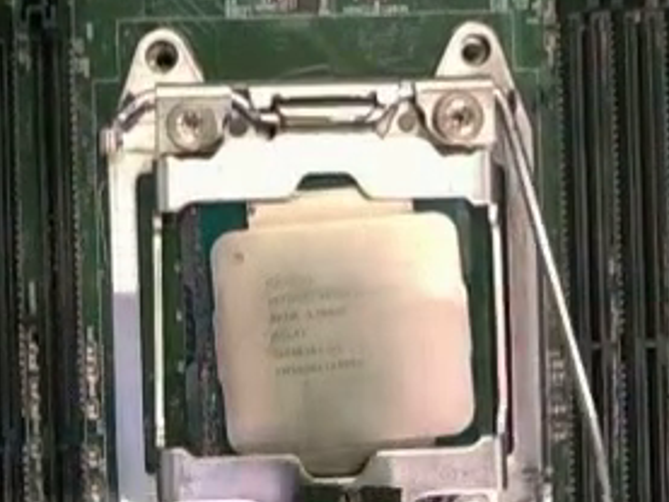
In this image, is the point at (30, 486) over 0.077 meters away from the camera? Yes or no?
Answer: yes
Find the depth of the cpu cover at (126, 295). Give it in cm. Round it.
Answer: approx. 17 centimeters
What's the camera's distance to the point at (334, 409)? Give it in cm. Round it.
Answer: approx. 17 centimeters
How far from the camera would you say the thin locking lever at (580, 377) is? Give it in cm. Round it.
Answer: approx. 18 centimeters
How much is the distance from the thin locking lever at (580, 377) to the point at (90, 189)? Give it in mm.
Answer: approx. 94 millimeters
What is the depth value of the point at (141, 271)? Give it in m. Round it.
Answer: approx. 0.17 meters
